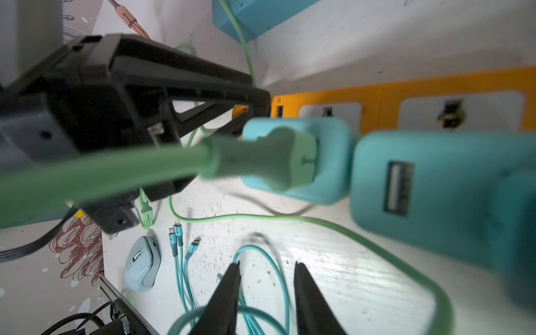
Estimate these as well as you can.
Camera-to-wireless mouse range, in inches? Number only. 11.9
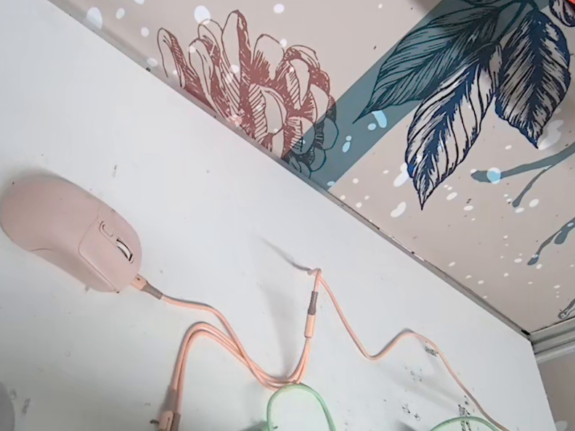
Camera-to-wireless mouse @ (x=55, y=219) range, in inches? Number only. 13.7
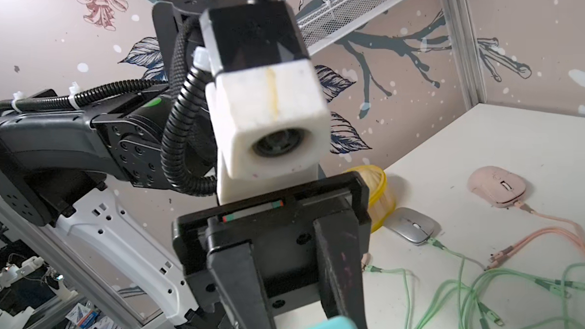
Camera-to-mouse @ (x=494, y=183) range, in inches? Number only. 21.7
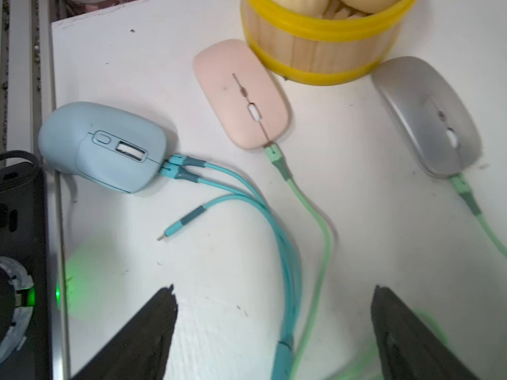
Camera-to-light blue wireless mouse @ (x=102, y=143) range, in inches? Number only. 8.0
